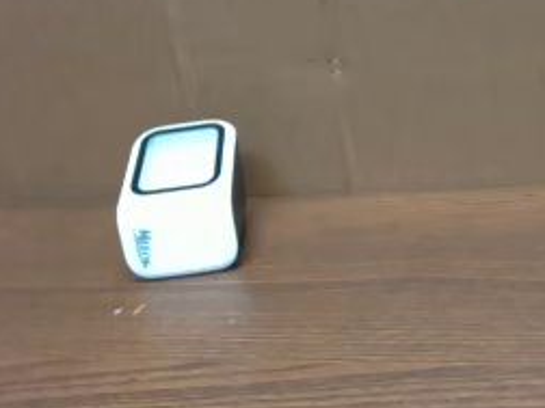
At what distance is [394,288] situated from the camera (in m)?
0.485

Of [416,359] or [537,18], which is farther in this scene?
[537,18]

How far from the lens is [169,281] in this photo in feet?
1.844

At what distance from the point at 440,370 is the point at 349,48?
0.310 metres

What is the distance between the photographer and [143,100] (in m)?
0.694

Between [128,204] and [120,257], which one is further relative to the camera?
[120,257]

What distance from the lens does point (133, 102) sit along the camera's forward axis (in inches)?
27.52

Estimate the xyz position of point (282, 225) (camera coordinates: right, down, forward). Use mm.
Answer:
(11, 19, 616)

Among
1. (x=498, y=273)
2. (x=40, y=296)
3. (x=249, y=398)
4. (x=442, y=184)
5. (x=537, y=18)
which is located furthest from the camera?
(x=442, y=184)

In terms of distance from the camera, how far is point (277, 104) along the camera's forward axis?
2.118ft

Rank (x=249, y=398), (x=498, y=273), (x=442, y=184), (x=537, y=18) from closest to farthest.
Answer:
(x=249, y=398) < (x=498, y=273) < (x=537, y=18) < (x=442, y=184)

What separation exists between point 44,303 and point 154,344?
13.0cm

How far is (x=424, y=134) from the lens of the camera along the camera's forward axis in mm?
608

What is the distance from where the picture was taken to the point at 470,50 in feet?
1.854

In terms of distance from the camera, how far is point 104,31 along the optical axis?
678mm

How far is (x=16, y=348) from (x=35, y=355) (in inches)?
0.90

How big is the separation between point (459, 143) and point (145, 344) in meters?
0.310

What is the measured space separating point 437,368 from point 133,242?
0.265m

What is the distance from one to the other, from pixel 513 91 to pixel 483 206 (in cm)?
9.9

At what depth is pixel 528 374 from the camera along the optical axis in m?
0.374

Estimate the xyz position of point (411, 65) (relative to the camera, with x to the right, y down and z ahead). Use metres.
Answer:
(0.119, -0.117, 0.587)

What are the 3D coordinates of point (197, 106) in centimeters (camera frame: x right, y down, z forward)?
(-6.7, -9.1, 67.5)

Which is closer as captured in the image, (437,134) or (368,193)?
(437,134)
